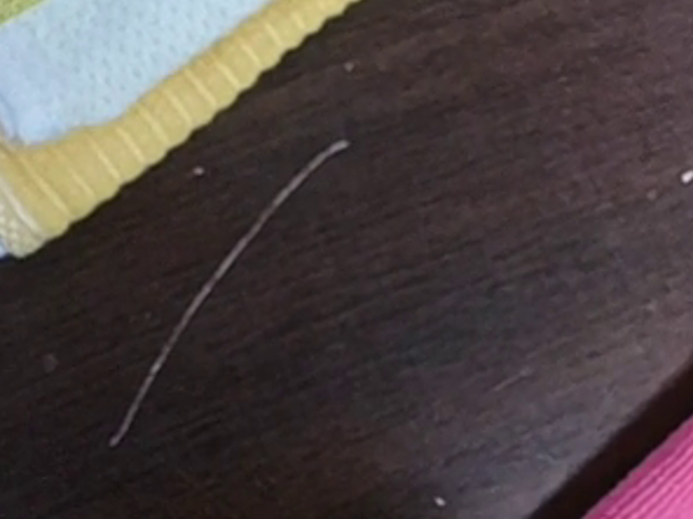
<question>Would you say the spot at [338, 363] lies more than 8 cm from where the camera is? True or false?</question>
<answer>True.</answer>
